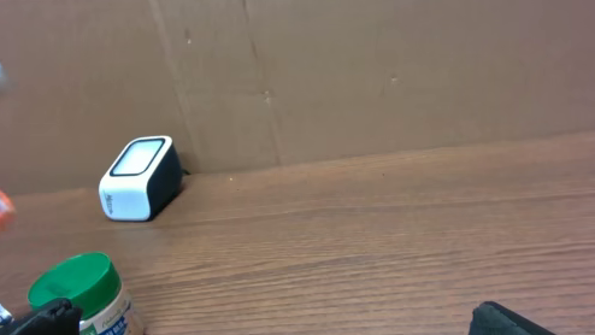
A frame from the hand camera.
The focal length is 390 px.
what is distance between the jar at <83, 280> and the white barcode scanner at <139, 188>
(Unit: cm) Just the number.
24.9
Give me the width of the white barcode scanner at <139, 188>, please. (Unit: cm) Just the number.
14.1
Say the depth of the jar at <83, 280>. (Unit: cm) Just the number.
31.3
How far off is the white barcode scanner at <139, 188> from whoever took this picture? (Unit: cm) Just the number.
54.9
